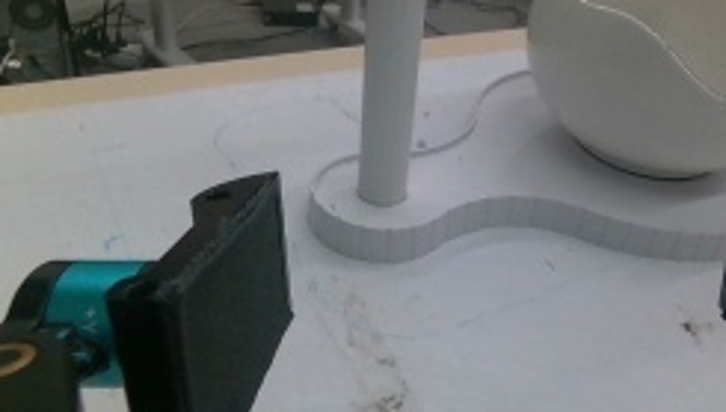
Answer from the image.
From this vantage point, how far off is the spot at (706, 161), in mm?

It's roughly 258 mm from the lens.

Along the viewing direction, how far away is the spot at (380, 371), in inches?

I'd estimate 8.2 in.

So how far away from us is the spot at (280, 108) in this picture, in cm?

That's 35.3 cm.

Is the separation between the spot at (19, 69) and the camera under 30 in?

No

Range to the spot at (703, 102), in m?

That's 0.233 m.

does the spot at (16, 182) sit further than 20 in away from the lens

No

